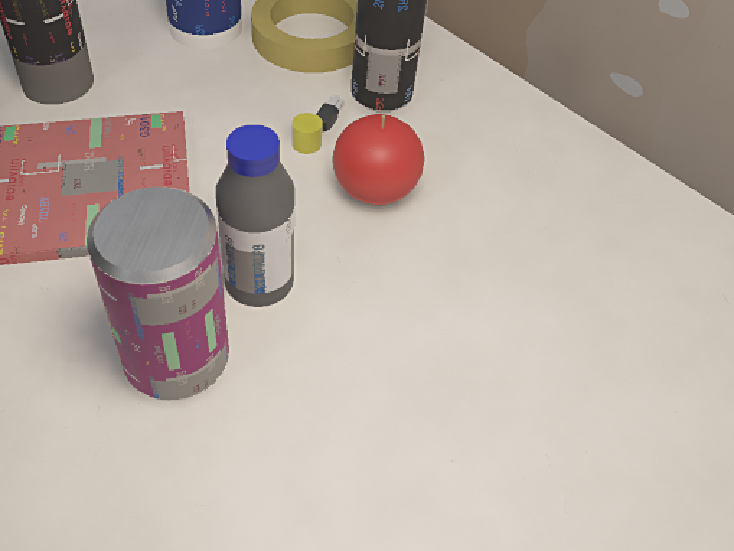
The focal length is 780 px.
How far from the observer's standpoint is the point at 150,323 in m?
0.399

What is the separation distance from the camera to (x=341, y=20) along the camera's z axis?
724 millimetres

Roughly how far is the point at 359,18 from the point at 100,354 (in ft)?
1.030

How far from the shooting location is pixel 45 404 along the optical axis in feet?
1.501

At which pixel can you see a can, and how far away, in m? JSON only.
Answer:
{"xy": [390, 20], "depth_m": 0.572}

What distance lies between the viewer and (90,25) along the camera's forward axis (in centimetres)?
69.5

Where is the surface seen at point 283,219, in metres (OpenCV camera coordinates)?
(-0.050, -0.033, 0.458)

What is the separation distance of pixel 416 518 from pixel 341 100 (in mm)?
345

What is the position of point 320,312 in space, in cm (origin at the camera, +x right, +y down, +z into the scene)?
(-3.1, 2.4, 51.5)

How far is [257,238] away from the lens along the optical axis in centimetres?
45.9

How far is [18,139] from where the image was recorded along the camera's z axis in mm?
580

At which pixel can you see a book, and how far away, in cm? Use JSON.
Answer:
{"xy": [31, 188], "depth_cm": 55.0}

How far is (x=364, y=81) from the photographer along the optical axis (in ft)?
2.045

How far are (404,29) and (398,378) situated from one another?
0.266 meters

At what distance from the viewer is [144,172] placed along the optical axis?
22.37 inches
